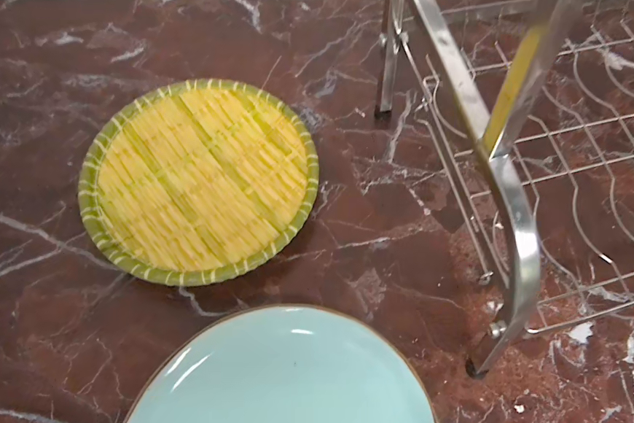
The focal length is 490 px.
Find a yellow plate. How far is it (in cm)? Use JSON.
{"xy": [202, 173], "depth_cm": 40.5}
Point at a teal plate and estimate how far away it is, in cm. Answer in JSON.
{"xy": [284, 413], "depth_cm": 33.0}
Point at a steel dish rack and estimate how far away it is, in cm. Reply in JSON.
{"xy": [595, 121], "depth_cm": 47.8}
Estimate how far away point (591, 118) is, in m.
0.479
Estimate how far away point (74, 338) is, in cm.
34.3
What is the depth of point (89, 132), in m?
0.420
